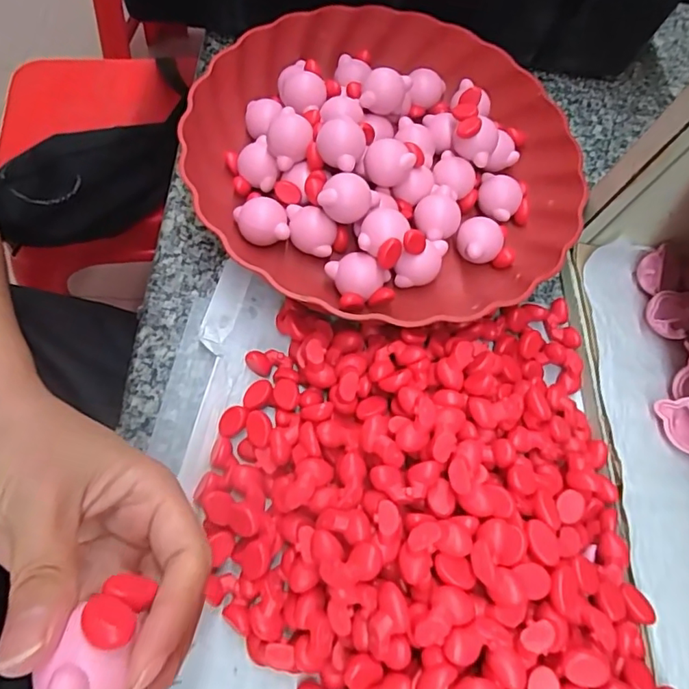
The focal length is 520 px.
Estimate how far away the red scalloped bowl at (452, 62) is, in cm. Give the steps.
Opposite edges: (178, 175), (585, 175)
Physical span ≈ 26.4 cm
Span in pixels = 585 − 178 = 407 px
Depth = focal length × physical span ÷ span in pixels = 520 × 26.4 ÷ 407 = 33.7 cm
